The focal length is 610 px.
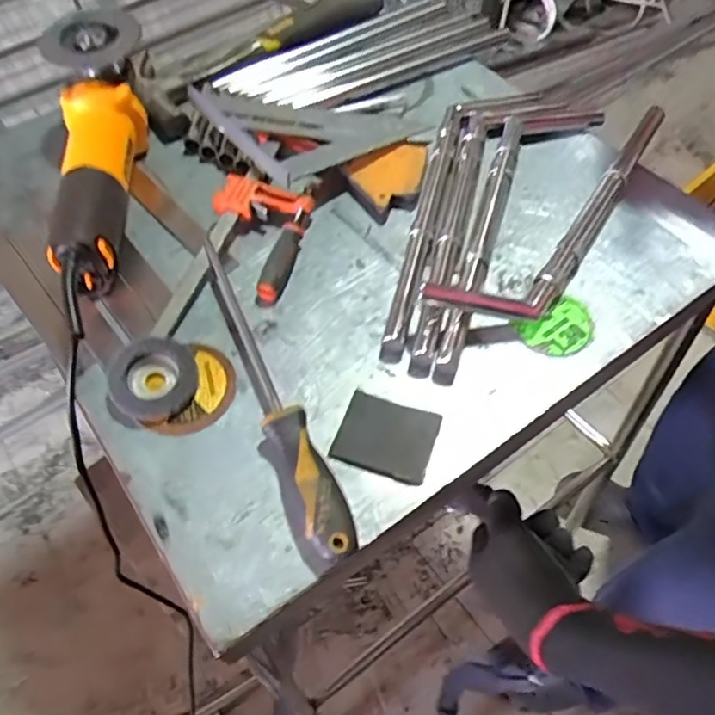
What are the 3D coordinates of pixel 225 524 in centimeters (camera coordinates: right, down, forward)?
(-9.1, 11.5, 41.9)

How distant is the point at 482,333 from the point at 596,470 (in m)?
0.50

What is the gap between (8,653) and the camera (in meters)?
1.19

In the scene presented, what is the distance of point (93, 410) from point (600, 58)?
245.3 cm

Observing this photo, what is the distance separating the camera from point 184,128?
2.174 feet

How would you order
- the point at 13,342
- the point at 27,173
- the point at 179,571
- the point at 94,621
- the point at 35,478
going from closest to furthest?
the point at 179,571, the point at 27,173, the point at 94,621, the point at 35,478, the point at 13,342

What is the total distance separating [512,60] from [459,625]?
6.345 ft

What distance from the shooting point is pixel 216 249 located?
550mm

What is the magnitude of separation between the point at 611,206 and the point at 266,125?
342 mm

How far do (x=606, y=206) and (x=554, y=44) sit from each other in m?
2.14

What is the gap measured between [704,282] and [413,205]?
0.26 metres

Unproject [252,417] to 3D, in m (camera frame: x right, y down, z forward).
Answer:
(-0.081, 0.047, 0.469)

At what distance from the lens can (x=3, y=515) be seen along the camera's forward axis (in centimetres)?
136.4

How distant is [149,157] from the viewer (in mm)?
621

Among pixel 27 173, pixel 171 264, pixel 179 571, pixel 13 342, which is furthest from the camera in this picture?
pixel 13 342

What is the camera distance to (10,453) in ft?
4.76

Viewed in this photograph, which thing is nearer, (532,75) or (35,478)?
(35,478)

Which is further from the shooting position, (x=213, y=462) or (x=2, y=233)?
(x=2, y=233)

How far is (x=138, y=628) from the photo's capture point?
1204 millimetres

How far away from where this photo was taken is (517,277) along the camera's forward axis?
53.1 centimetres

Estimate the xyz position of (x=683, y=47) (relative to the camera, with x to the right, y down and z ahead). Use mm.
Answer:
(1264, -1200, 2369)

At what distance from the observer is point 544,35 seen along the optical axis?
235.5 cm

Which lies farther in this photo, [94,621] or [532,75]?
[532,75]
